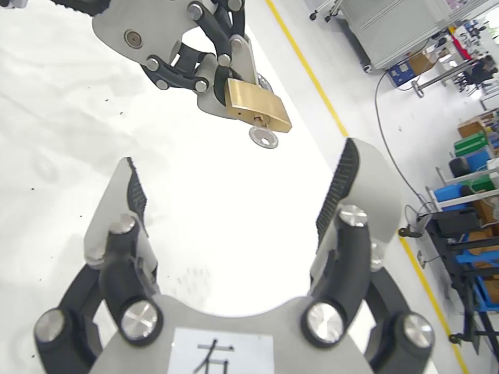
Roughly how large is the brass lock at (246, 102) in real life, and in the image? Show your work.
Actual size ≈ 4.3 cm
Endpoints: (224, 96), (287, 114)
Size in the image = √((287 − 224)² + (114 − 96)²) = 66 px
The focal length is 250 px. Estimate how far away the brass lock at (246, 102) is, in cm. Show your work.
Distance = focal length × actual size ÷ size in the image = 250 × 4.3 ÷ 66 = 16.3 cm
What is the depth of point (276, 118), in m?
0.166
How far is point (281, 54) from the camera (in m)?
2.150
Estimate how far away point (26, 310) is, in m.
0.207
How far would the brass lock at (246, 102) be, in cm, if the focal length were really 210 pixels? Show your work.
Distance = focal length × actual size ÷ size in the image = 210 × 4.3 ÷ 66 = 13.7 cm
